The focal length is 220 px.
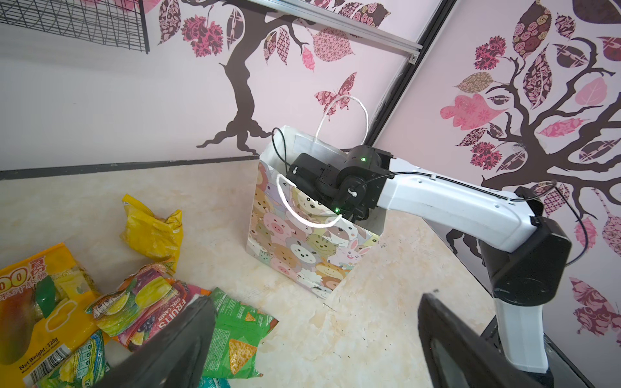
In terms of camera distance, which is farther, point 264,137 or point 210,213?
point 264,137

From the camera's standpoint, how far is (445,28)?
2.470 feet

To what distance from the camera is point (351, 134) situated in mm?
988

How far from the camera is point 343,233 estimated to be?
341 mm

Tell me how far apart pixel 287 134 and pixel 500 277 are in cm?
37.3

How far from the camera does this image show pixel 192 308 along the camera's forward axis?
0.082m

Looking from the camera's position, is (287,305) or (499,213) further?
(287,305)

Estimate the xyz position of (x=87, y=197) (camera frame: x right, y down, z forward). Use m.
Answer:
(-0.490, 0.027, 0.468)

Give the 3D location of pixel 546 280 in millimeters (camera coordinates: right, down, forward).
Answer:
(287, 111, 267)

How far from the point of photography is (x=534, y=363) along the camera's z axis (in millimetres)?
349

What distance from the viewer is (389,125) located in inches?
38.32

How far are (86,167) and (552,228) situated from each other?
34.41 inches

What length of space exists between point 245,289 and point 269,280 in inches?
2.13

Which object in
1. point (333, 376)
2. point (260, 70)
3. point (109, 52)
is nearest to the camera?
point (333, 376)

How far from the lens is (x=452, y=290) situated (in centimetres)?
63.2

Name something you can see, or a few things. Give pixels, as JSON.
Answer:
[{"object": "cord handles", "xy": [312, 224]}]

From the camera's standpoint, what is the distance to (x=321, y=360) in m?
0.413

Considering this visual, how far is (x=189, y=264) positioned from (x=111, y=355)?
156mm
